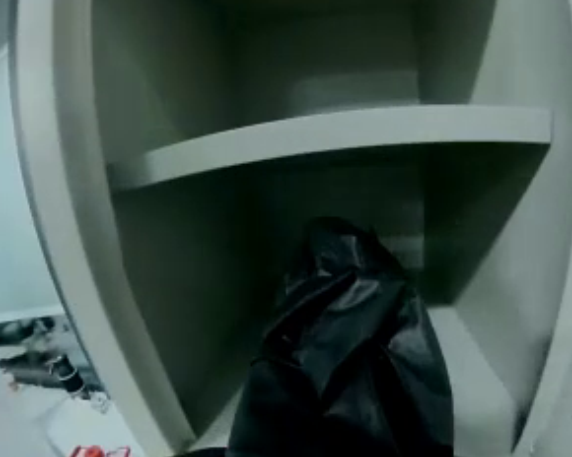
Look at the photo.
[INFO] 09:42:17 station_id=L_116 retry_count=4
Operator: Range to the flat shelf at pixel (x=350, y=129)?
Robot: 16.4 centimeters
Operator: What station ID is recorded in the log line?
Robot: The station ID recorded is L_116.
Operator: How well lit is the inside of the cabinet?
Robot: It is dim, with deep shadows in the lower compartment.
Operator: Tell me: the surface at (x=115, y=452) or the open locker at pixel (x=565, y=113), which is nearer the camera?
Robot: the open locker at pixel (x=565, y=113)
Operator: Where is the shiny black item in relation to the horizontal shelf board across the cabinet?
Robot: Below it
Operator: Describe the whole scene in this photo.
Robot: The view looks into an open, pale grey cabinet divided by a horizontal board. A dark, crinkled, shiny object rises from the bottom of the frame in the lower compartment. On the left, outside the cabinet, there is a pale surface with some clutter, including something red at the bottom edge.
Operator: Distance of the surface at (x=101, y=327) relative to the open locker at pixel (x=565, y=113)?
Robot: 28.9 centimeters
